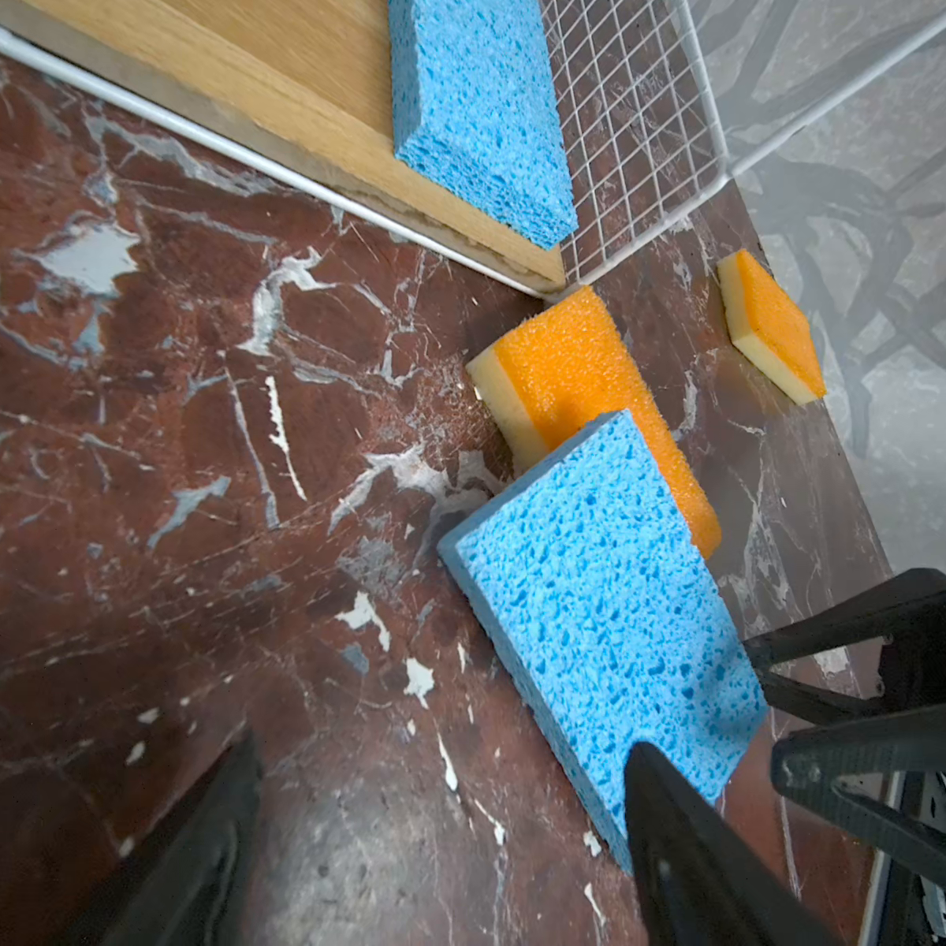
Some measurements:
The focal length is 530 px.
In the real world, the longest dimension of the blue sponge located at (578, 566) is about 5 inches.
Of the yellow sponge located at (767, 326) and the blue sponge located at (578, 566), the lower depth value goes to the blue sponge.
